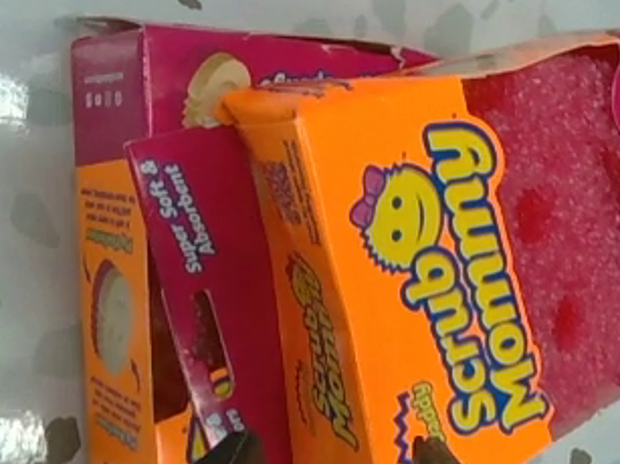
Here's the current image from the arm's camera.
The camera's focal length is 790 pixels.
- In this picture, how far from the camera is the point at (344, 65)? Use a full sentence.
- The point at (344, 65) has a depth from the camera of 0.207 m.
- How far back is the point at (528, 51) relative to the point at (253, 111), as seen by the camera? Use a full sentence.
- The point at (528, 51) sits deeper in the scene than the point at (253, 111), by 0.028 m.
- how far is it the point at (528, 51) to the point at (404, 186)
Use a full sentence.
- A string stretched from the point at (528, 51) to the point at (404, 186) would measure 0.056 m.
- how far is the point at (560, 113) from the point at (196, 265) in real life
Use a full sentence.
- The point at (196, 265) and the point at (560, 113) are 0.097 m apart.
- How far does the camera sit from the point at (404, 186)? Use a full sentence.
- From the look of it, the point at (404, 186) is 0.168 m from the camera.
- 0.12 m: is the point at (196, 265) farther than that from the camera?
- yes
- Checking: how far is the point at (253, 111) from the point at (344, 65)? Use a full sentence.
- The real-world distance between the point at (253, 111) and the point at (344, 65) is approximately 0.047 m.
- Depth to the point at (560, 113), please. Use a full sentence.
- The point at (560, 113) appears at a camera distance of 0.197 m.
